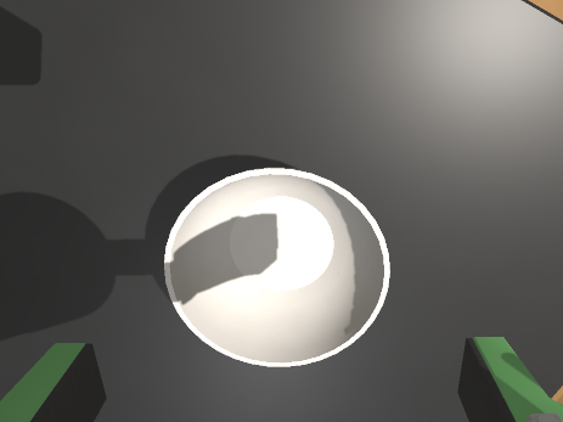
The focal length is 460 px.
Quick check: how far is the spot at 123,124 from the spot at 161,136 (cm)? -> 2 cm
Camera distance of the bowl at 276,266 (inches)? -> 11 in
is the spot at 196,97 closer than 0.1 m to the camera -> No
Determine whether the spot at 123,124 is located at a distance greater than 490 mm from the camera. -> No
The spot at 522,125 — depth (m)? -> 0.25 m
